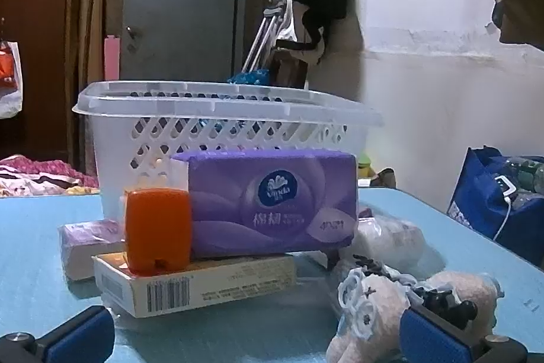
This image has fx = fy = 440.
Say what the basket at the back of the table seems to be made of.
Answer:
Translucent plastic
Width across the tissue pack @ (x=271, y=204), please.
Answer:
Roughly 6.7 cm
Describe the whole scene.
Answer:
A light blue table holds a cluttered group of household items, including a perforated plastic basket, a pack with printed branding, a small upright object and a box with a barcode. Behind the table are a dark door, a pale wall and some bags, and gripper fingers show at the bottom edge.
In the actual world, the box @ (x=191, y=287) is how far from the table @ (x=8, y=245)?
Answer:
Roughly 21.6 cm
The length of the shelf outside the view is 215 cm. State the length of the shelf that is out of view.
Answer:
The shelf is 215 cm long.
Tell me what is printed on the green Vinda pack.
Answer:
The Vinda pack is purple, not green; it shows a Vinda logo and Chinese characters.
